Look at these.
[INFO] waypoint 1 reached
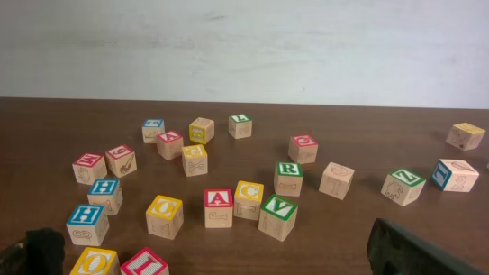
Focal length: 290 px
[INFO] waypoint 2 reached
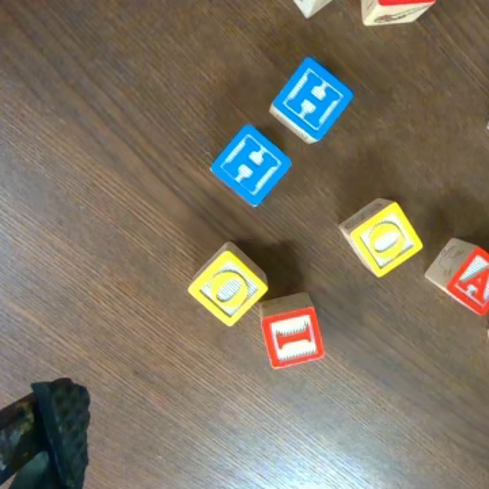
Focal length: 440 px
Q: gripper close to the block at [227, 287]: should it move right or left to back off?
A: Right.
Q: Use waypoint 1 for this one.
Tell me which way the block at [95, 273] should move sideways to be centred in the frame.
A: Right.
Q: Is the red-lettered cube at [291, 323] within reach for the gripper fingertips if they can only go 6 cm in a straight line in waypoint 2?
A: No.
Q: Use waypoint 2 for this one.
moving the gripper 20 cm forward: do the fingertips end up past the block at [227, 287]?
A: Yes.
